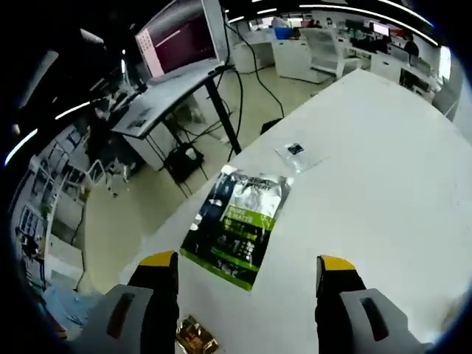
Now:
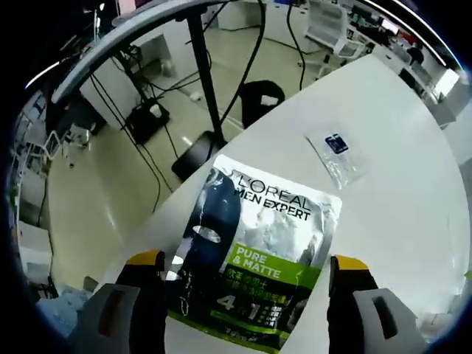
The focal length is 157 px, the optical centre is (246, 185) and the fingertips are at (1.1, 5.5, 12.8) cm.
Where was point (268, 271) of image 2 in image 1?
[245, 219]
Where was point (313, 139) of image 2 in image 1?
[279, 149]
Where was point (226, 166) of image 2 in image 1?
[228, 170]
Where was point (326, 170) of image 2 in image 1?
[285, 165]
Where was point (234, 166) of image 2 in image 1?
[232, 170]
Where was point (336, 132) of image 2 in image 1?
[296, 142]
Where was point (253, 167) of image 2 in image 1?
[242, 169]
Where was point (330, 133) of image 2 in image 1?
[292, 143]
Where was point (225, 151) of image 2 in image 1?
[228, 163]
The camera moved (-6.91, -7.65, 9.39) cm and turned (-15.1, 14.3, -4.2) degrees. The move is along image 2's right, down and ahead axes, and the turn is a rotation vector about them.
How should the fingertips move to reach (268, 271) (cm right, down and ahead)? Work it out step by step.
Same point in image 1: (245, 219)
Lens distortion: too large to triangulate
Depth ≈ 10.5 cm
Right of the camera ≈ 1.7 cm
Down from the camera ≈ 6.6 cm
From the fingertips = (right, down, depth) - fingertips = (1.7, 6.6, 10.5) - (1.1, 5.5, 12.8) = (0.6, 1.1, -2.3) cm
Would closing now pinch that exact spot? maybe
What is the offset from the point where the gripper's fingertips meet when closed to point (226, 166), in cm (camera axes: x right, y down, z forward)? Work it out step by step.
Same point in image 1: (228, 170)
Lens distortion: small
With the camera's turn undone = (228, 170) rotated by (15.1, -14.3, 4.2) degrees = (186, 120)
Shift in y = 120 - 166 = -46 px
Pixels from centre = 120 - 185 = -65 px
Depth = (focal length * move down - pixels from centre * move ahead) / shift = (157 * (-7.65) - (-65) * 9.39) / (-46) = (-1201.05 - (-610.35)) / (-46) = -590.7 / (-46) = 12.8 cm
Right of the camera = (x - centre x) * depth / focal length = (226 - 246) * 12.8 / 157 = -1.6 cm
Down from the camera = (y - centre y) * depth / focal length = (166 - 185) * 12.8 / 157 = -1.5 cm
From the fingertips = (right, down, depth) - fingertips = (-1.6, -1.5, 12.8) - (1.1, 5.5, 12.8) = (-2.7, -7.0, 0.0) cm
Would closing now pinch that exact spot? no
